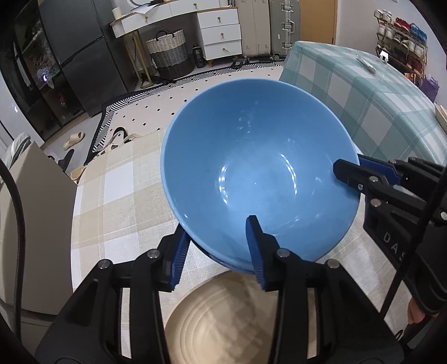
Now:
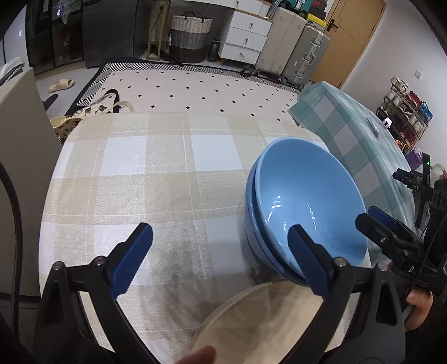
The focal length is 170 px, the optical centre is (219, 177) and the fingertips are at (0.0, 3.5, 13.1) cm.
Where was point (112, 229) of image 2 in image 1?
[116, 241]
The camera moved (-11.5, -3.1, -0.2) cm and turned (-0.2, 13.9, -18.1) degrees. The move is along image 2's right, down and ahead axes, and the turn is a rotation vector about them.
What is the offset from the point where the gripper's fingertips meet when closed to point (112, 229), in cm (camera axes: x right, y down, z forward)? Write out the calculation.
Match in image 1: (116, 241)
Lens distortion: too large to triangulate
Depth by eye ≈ 19.4 cm
Right of the camera ≈ -14.9 cm
Down from the camera ≈ 7.2 cm
Offset = (right, down, depth) − fingertips = (-14.9, 7.2, 19.4) − (0.0, 3.5, 13.1) = (-14.9, 3.7, 6.3) cm
Is that point where the fingertips would close? no
